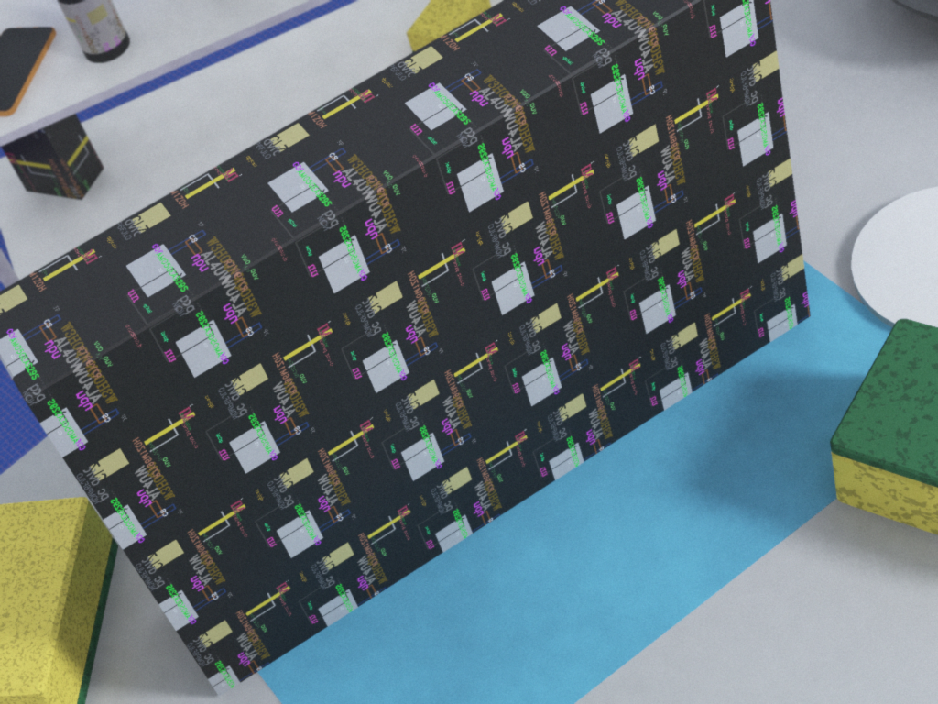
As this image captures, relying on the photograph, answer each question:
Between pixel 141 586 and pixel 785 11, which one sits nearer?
pixel 141 586

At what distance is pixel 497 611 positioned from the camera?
2.367ft

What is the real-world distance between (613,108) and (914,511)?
0.195 meters

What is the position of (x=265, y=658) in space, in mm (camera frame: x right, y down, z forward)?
(-81, 122, 725)

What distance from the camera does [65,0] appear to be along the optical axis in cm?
206.4

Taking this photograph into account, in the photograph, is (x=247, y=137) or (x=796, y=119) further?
(x=247, y=137)

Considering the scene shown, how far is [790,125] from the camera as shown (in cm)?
85.8

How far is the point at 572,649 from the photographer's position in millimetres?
703

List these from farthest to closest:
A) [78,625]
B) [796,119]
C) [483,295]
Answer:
[796,119], [78,625], [483,295]

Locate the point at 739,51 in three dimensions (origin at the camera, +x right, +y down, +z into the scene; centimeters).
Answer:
(9.8, -10.8, 65.9)

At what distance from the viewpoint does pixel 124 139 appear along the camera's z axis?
95.42 inches

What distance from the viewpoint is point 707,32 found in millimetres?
644

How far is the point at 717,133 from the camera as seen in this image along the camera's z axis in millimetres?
679

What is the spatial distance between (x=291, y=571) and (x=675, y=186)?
207 mm

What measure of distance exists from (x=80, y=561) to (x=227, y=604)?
0.086 m

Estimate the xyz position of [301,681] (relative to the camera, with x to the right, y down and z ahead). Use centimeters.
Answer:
(-6.6, 13.0, 72.1)

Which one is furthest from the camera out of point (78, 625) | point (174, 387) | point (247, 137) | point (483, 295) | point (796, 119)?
point (247, 137)

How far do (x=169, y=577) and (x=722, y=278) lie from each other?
0.814 feet

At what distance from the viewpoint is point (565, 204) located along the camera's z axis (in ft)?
2.162

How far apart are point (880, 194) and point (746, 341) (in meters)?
0.107

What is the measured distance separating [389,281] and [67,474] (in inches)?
9.92

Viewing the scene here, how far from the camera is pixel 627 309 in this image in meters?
0.713
